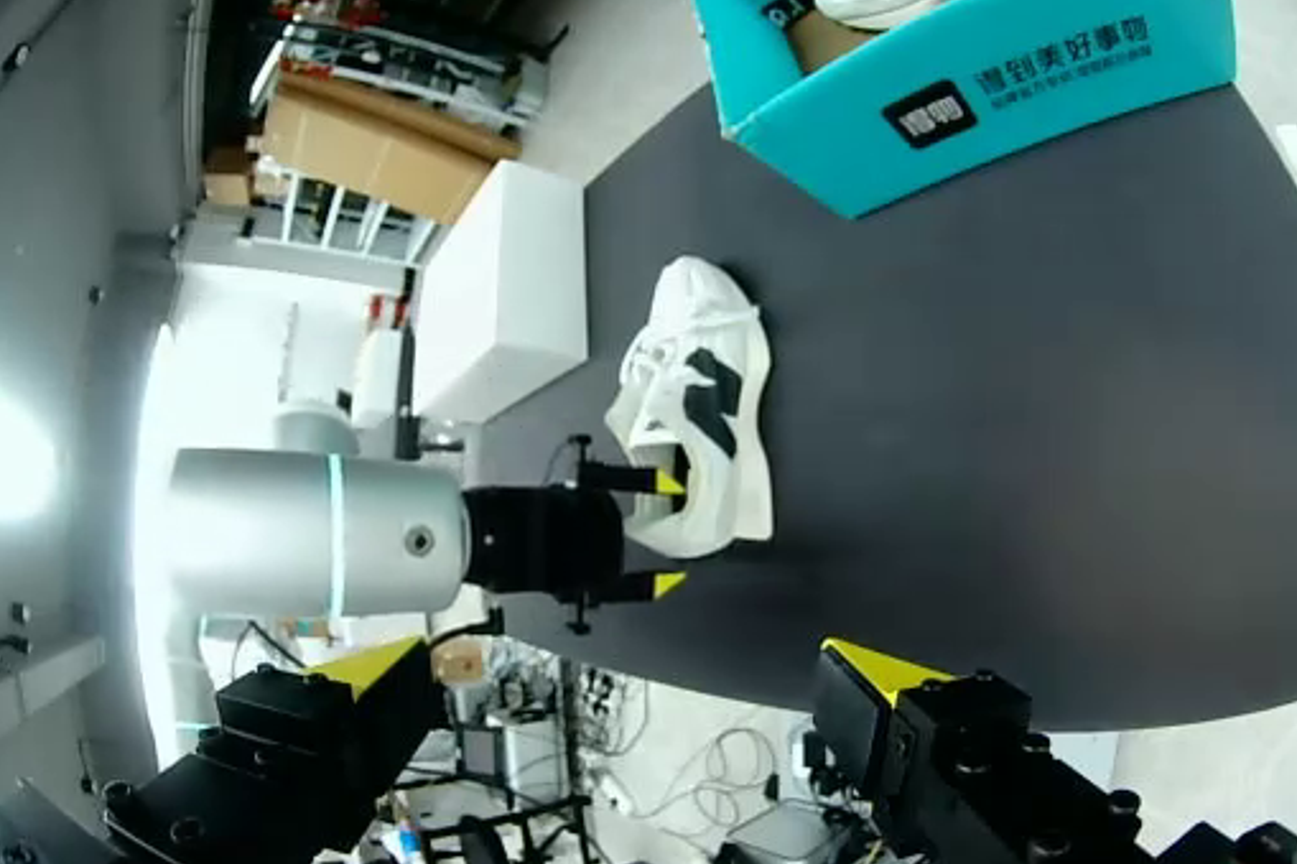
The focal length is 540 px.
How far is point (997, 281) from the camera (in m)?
0.303
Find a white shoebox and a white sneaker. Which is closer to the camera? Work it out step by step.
White shoebox: at (503, 289), depth ≈ 65.3 cm
White sneaker: at (694, 368), depth ≈ 45.4 cm
Compare the depths: 45.4 < 65.3
Closer: white sneaker
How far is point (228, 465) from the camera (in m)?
0.234
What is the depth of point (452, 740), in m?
2.037
